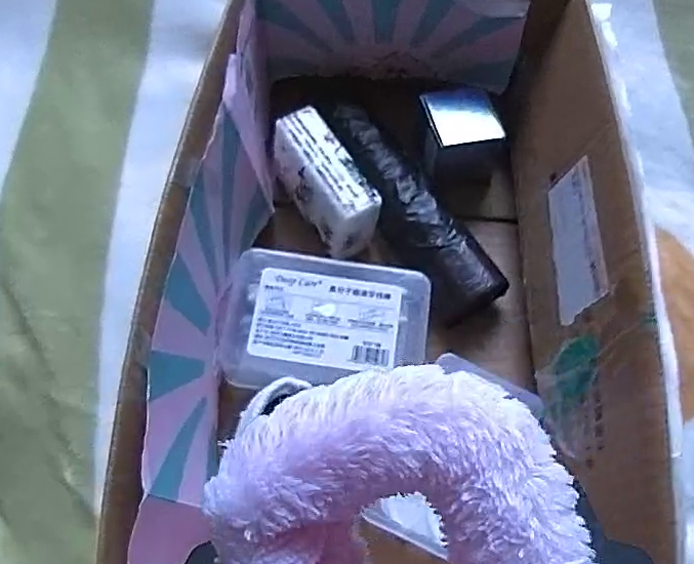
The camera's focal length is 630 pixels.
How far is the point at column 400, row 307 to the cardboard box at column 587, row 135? Somewhere around 12 centimetres.
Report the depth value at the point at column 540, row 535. About 8 centimetres from the camera.
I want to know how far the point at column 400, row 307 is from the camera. The camera is 30 centimetres from the point at column 400, row 307.
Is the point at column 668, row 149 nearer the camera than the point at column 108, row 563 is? No
